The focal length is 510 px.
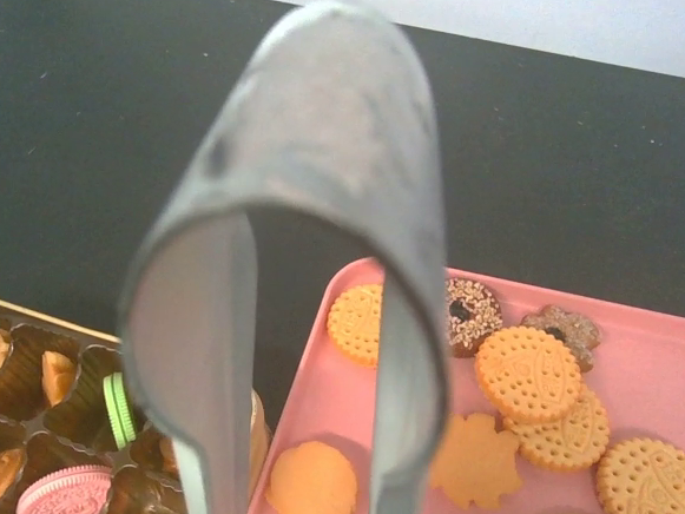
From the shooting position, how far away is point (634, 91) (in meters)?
0.419

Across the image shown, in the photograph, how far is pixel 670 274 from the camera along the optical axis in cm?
31.3

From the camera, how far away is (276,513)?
8.76 inches

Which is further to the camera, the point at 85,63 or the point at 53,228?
the point at 85,63

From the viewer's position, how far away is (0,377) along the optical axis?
226mm

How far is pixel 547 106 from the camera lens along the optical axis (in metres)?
0.408

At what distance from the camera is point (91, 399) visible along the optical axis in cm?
22.6

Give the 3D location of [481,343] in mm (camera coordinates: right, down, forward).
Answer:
(69, 44, 266)

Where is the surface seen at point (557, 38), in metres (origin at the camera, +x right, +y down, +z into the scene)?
(0.188, -0.194, 0.475)

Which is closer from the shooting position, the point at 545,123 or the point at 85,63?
the point at 545,123

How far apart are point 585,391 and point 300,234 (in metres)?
0.181

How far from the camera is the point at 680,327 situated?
0.282m

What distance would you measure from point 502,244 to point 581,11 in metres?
0.255

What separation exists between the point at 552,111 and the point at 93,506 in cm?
39.3

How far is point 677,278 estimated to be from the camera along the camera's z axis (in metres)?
0.311

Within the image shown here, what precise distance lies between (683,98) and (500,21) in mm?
163

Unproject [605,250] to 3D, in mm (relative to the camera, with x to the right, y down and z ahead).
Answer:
(156, -4, 323)

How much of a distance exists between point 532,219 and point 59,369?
11.31 inches

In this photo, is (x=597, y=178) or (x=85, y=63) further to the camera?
(x=85, y=63)

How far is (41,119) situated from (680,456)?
1.590 ft

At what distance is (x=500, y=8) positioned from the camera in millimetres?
475

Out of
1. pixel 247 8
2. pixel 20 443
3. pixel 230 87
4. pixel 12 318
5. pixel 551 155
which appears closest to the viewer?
pixel 20 443

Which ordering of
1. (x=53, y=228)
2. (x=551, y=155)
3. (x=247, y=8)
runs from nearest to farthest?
(x=53, y=228)
(x=551, y=155)
(x=247, y=8)
